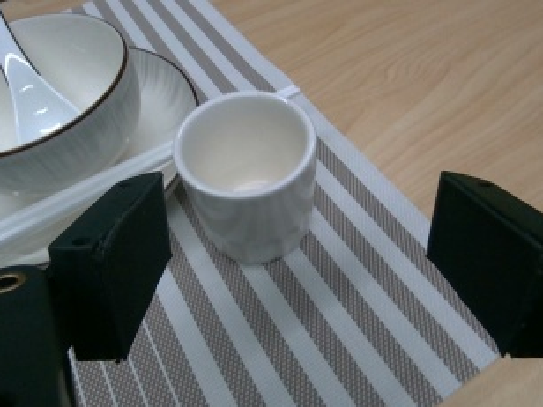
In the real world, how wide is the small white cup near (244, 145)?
5.8 cm
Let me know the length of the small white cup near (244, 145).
8.6 cm
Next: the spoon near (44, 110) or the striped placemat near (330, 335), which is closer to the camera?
the striped placemat
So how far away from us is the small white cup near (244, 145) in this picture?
20.4 cm
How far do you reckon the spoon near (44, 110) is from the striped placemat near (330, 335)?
20.9 cm
